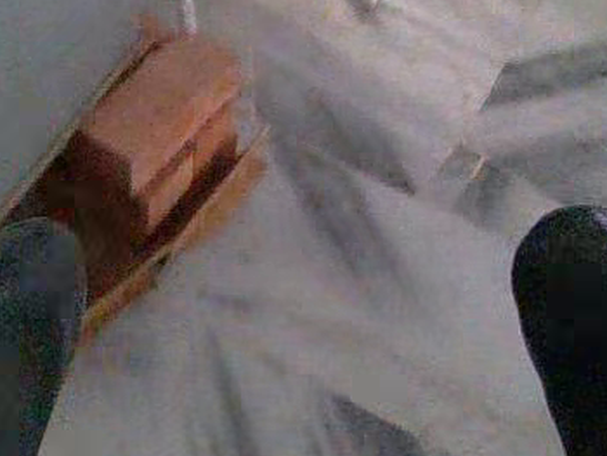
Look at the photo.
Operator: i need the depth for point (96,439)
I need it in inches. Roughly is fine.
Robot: Depth: 30 in.
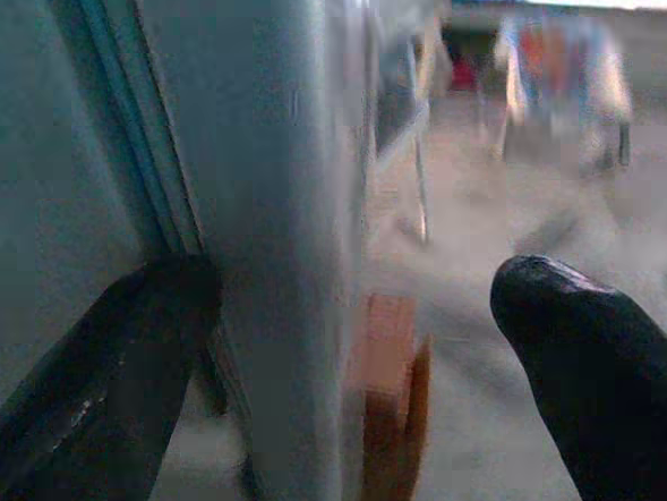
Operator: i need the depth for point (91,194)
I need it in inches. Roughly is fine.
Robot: Depth: 3 in.
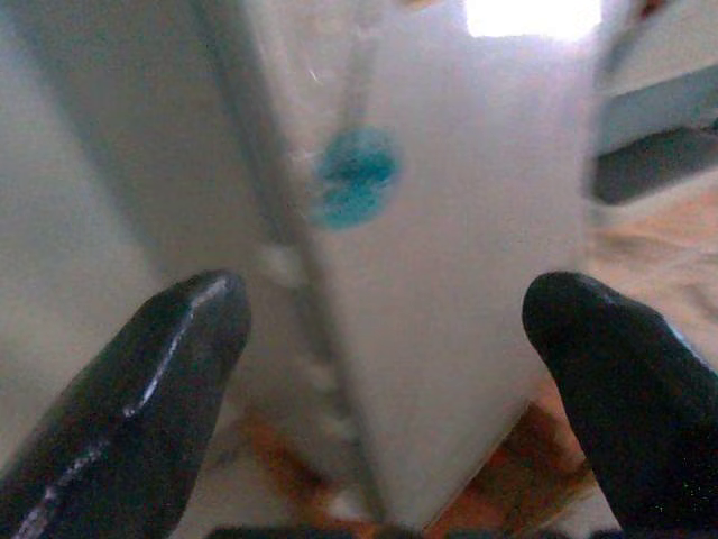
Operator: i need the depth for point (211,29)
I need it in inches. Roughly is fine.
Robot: Depth: 9 in.
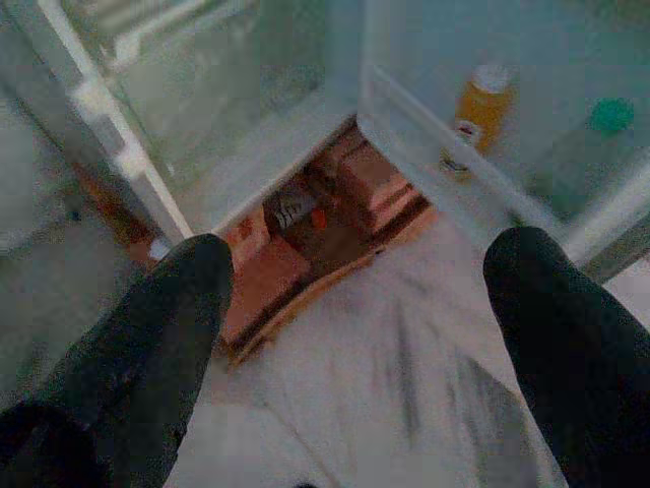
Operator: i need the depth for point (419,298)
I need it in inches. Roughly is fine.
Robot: Depth: 32 in.
